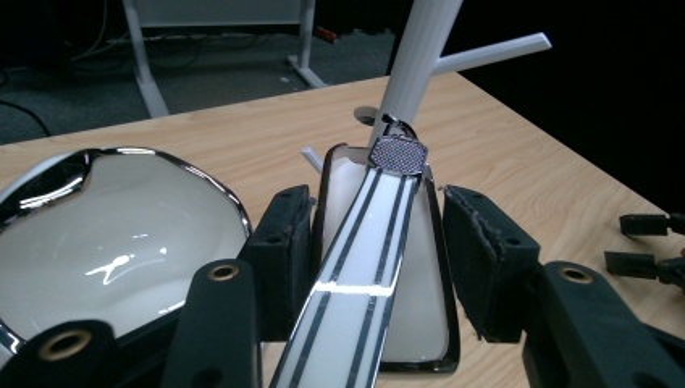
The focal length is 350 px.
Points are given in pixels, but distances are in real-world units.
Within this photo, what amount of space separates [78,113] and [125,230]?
1523mm

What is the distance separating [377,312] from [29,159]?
0.40 meters

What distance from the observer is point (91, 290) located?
22.1 centimetres

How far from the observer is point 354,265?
0.08 meters

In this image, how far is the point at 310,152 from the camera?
0.775ft

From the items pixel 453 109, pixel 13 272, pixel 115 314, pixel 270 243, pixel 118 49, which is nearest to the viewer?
pixel 270 243

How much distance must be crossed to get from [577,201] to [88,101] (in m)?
1.75

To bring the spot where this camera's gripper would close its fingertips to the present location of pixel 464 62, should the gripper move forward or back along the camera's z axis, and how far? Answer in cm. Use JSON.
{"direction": "forward", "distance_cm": 4.3}

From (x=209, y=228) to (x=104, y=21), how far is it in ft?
6.36

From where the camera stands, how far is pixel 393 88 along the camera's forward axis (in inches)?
6.95

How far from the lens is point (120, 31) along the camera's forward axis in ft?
5.71

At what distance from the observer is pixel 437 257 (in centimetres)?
9.6

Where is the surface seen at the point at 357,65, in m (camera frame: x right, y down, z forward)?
(0.092, -0.788, 2.143)

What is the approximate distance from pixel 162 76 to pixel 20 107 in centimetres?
54.8

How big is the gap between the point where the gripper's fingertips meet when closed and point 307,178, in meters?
0.27

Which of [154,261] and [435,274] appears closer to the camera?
[435,274]

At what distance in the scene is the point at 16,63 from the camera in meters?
1.46

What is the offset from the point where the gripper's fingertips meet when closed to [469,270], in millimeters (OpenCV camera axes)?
(21, 11, -28)

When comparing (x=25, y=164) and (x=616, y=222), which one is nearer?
(x=25, y=164)

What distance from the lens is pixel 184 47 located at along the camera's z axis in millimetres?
1896

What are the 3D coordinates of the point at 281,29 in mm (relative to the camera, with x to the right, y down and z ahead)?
(-369, -997, 2118)

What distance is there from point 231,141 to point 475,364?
0.32 m

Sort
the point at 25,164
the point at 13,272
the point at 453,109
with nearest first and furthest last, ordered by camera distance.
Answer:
the point at 13,272 → the point at 25,164 → the point at 453,109

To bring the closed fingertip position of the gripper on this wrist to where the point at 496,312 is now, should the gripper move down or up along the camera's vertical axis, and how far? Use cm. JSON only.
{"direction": "down", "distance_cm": 1.8}

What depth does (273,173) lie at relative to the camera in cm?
37.1

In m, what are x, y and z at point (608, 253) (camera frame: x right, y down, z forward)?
(0.270, 0.060, 0.353)

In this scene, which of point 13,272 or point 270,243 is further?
point 13,272
